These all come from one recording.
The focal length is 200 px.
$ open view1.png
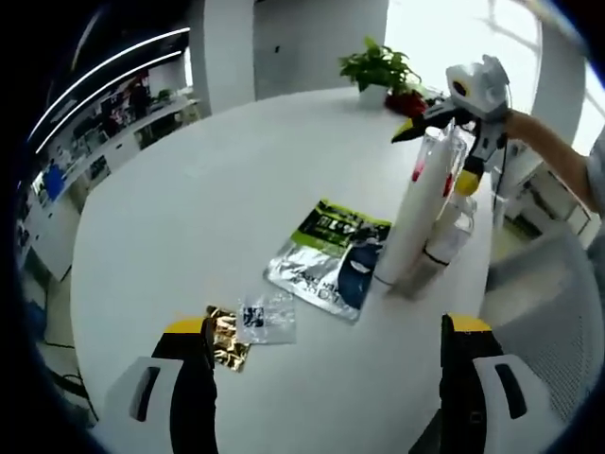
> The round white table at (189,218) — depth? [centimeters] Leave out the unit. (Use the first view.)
28.6
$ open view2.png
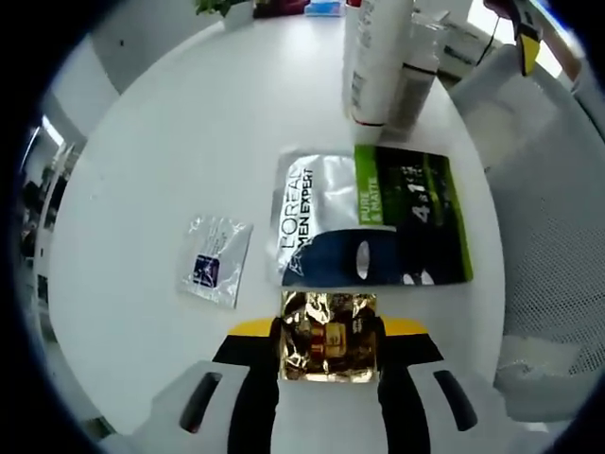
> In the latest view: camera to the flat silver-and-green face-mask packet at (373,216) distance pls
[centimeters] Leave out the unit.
14.1
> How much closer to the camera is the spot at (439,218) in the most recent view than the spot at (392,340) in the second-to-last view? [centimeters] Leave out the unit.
3.8
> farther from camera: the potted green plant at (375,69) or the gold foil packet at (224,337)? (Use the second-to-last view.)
potted green plant
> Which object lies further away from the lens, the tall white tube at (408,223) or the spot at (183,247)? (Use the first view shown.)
spot at (183,247)
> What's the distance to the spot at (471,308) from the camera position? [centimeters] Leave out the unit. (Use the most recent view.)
11.9
